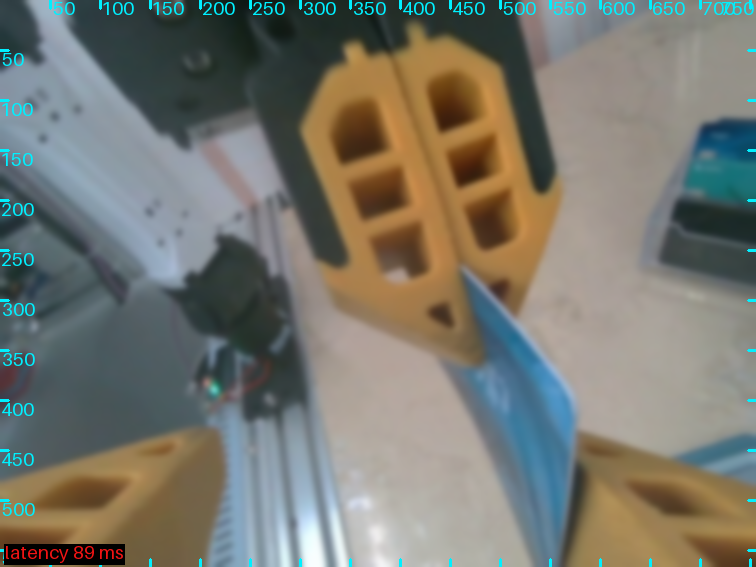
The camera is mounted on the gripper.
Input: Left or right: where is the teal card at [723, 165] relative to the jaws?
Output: right
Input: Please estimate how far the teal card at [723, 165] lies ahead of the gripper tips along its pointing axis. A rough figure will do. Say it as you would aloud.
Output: thirty-one centimetres
